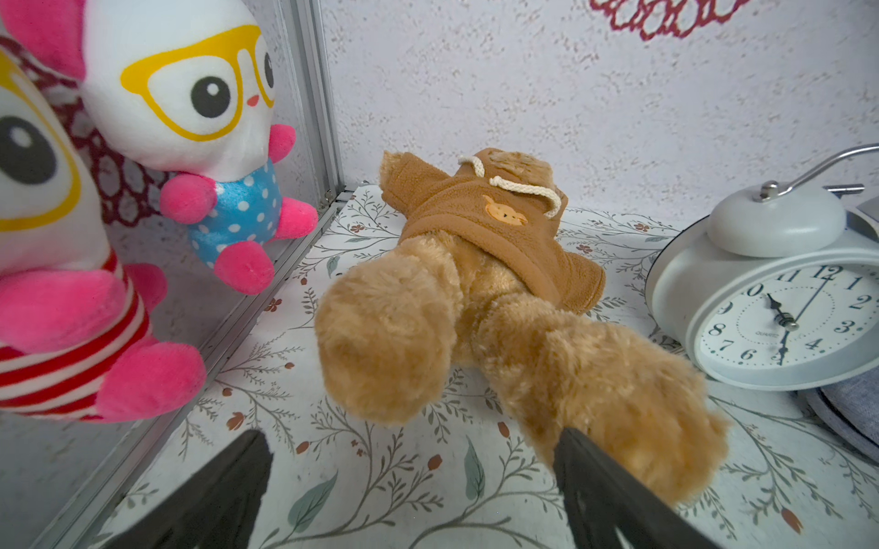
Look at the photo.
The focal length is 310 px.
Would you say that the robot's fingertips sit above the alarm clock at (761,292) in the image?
No.
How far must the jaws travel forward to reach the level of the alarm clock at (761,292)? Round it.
3 in more.
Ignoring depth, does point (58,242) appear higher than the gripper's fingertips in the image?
Yes.
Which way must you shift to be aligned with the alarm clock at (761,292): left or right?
Should be right.
